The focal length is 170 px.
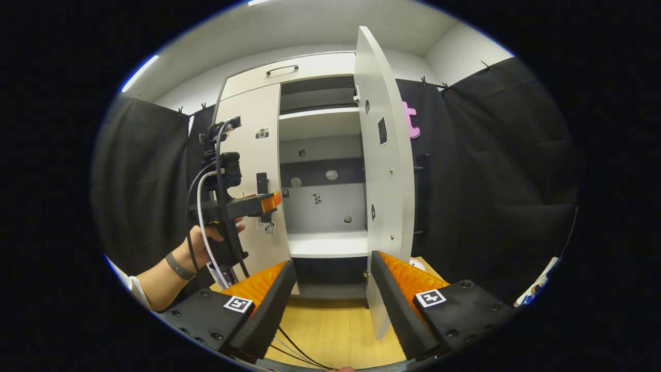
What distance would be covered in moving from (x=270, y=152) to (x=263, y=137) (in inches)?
2.38

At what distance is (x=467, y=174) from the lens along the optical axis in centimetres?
75.4

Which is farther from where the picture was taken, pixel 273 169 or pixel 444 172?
pixel 444 172

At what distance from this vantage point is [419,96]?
31.61 inches

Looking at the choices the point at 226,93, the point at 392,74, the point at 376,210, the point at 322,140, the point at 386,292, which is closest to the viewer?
the point at 386,292

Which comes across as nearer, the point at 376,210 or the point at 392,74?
the point at 392,74

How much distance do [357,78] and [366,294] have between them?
2.570 ft

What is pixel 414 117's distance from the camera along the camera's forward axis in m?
0.820

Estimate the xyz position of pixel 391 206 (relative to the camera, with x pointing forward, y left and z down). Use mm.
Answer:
(214, -81, 25)

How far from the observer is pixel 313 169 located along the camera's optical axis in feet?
2.325

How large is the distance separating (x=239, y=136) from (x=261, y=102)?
142 mm

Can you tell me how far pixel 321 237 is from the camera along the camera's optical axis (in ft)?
2.009

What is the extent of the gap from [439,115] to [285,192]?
1.062 meters

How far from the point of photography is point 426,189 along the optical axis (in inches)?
33.51

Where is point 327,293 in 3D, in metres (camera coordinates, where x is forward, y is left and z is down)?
(0.505, 0.015, 0.439)

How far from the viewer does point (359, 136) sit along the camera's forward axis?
675mm

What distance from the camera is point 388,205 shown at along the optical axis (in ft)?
0.752

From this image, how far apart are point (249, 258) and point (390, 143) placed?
57.0cm

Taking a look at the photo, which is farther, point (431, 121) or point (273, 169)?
point (431, 121)

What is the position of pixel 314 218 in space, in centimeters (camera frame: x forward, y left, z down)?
(73.2, 7.8, 14.7)

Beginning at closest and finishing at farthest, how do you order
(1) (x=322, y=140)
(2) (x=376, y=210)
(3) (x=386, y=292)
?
(3) (x=386, y=292) < (2) (x=376, y=210) < (1) (x=322, y=140)

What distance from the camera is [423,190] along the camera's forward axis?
2.807 feet

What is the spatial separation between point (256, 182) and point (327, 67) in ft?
1.512
